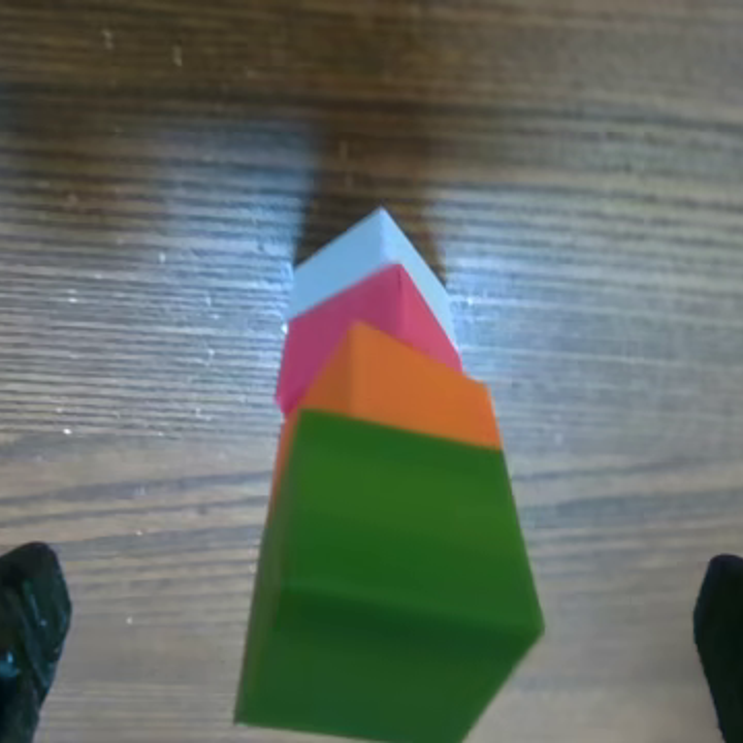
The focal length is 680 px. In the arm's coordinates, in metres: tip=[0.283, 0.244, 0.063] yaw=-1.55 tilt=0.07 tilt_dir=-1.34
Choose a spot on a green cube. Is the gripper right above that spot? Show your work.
Green cube: pixel (395, 628)
Spot straight below the gripper: (380, 317)
Offset right in the image ≈ 0.001 m
Offset up in the image ≈ 0.021 m (measured in the arm's xy plane; from this camera angle, the point appears below the landing spot)
Image right, in the arm's axes = (cos(yaw), sin(yaw)) = (cos(-1.55), sin(-1.55)) = (0.021, -1.000)
Image up, in the arm's axes = (-sin(yaw), cos(yaw)) = (1.000, 0.021)
Move = offset right × image right + offset up × image up = 0.001 × (0.021, -1.000) + 0.021 × (1.000, 0.021) = (0.021, -0.001) m
Goal = tip + move = (0.283, 0.244) + (0.021, -0.001) = (0.304, 0.243) m
Distance to move = √(0.021² + (-0.001)²) = 0.021 m
Lined up (within 0.02 m)? 0.021 ≥ 0.02, so no
